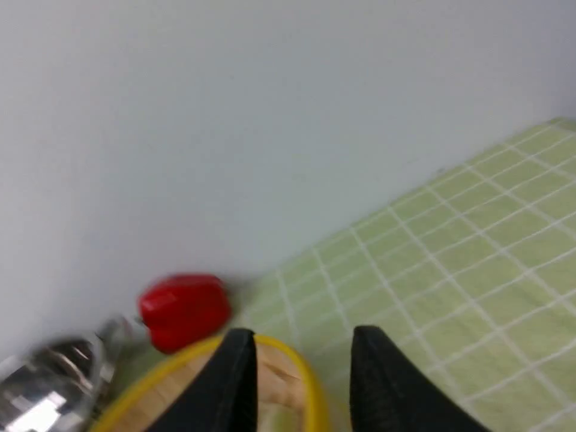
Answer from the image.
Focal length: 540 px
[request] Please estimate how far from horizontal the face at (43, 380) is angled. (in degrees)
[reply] 10°
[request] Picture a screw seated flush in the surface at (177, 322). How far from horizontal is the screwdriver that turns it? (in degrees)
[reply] 12°
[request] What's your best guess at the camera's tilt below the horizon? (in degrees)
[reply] 23°
